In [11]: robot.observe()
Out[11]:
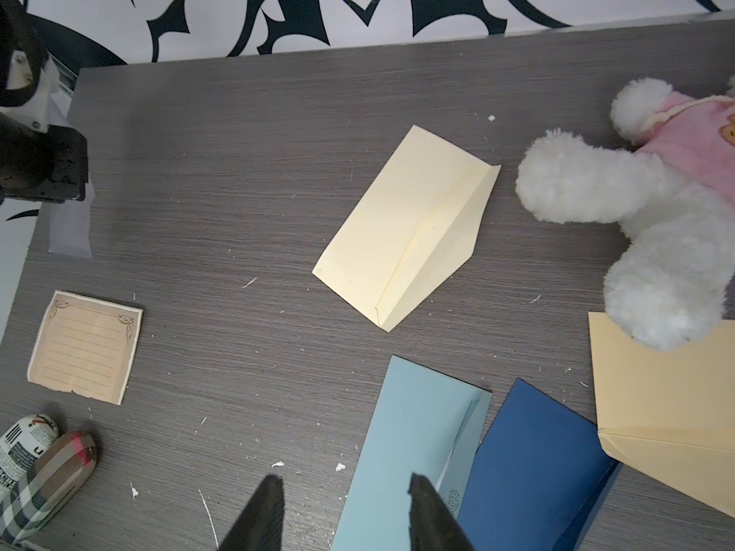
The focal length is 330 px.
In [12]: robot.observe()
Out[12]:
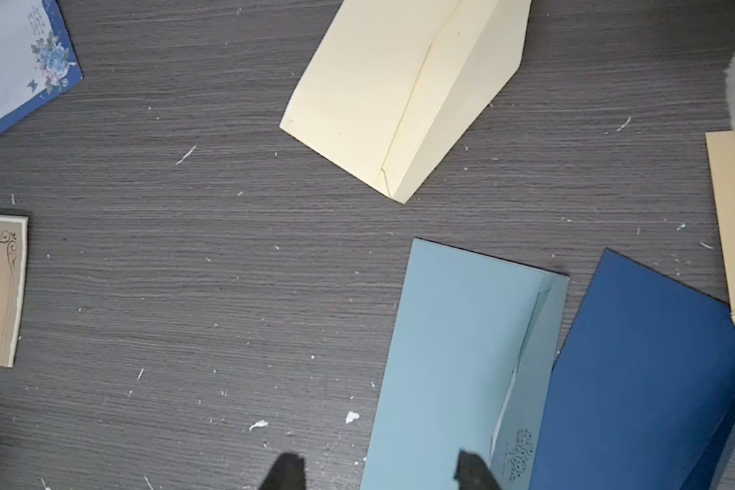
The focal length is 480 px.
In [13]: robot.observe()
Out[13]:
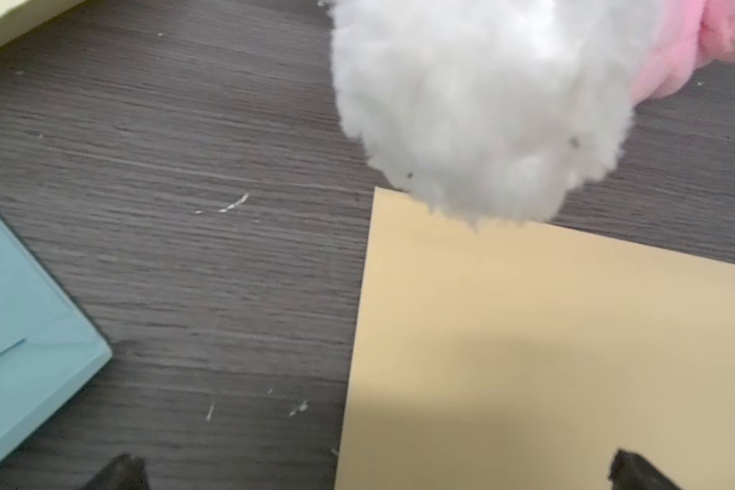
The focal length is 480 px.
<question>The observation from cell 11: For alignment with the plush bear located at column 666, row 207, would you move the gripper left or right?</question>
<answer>With respect to the fingers, the plush bear located at column 666, row 207 is located on the right.</answer>
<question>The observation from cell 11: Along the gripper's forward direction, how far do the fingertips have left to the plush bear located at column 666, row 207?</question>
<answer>Measured along the approach axis, the fingertips are short of the plush bear located at column 666, row 207 by 8.4 inches.</answer>
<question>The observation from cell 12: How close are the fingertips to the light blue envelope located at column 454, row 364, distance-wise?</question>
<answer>The separation between the fingertips and the light blue envelope located at column 454, row 364 measures 9.7 inches.</answer>
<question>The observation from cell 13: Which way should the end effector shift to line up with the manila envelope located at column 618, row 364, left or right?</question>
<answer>The side of the gripper that the manila envelope located at column 618, row 364 is on is the right.</answer>
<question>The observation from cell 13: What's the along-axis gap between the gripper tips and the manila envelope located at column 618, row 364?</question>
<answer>The gripper's remaining advance to be level with the manila envelope located at column 618, row 364 is 2.4 inches.</answer>
